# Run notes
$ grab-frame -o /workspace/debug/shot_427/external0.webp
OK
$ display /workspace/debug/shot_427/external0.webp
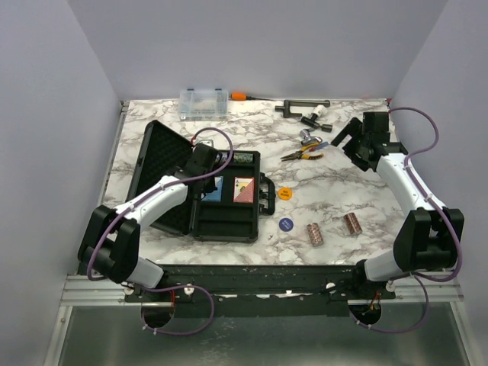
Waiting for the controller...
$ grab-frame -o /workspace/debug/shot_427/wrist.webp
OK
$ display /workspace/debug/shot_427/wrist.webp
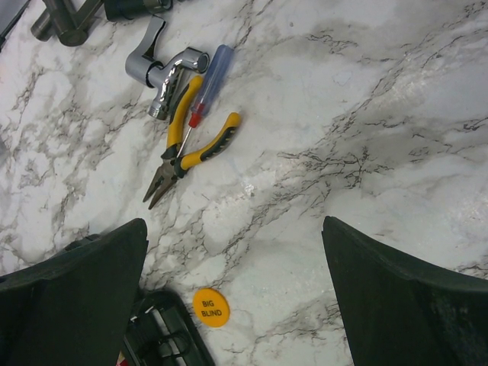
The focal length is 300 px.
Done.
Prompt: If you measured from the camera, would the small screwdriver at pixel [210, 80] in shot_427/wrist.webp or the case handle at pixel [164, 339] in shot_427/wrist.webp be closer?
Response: The small screwdriver

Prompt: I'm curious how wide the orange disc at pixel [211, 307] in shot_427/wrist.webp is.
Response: 49 millimeters

